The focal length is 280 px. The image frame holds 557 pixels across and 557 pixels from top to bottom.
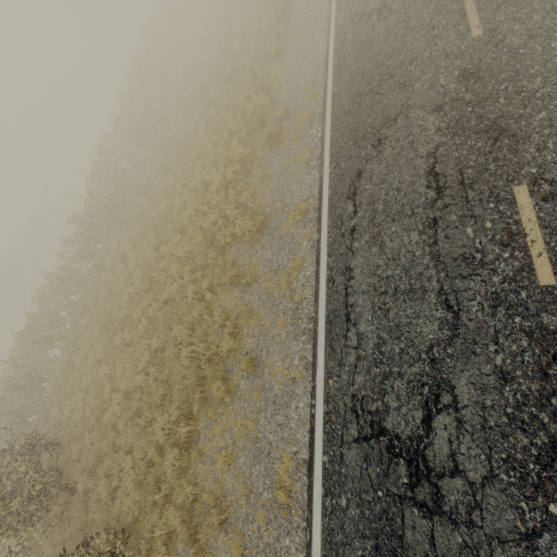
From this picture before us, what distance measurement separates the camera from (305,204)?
295 inches

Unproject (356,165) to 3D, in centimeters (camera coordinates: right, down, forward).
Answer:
(193, -279, 689)

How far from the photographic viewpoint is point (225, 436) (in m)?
6.55

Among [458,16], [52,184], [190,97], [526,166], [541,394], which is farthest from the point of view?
[52,184]

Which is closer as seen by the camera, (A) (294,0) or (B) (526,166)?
(B) (526,166)

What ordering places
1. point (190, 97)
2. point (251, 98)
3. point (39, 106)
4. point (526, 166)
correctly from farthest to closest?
point (39, 106) → point (190, 97) → point (251, 98) → point (526, 166)

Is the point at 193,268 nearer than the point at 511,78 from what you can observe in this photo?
No

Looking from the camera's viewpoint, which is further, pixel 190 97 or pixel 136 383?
pixel 190 97

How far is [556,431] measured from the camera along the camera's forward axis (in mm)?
3467

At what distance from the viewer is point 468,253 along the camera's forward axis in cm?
473

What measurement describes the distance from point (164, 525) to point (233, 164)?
1046cm

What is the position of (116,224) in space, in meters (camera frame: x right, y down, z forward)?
(-8.73, -2.88, 14.98)

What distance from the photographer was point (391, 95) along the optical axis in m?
7.00

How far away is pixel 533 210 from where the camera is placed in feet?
14.5

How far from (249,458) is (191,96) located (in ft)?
58.9

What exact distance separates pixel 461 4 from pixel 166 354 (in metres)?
12.0

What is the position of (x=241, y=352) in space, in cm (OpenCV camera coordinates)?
(-95, 190, 718)

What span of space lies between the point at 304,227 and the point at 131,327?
744cm

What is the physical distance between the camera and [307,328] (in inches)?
247

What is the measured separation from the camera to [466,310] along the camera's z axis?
446 cm

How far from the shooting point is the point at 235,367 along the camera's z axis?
7.11 metres

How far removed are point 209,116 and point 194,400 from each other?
491 inches

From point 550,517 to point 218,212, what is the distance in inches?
392
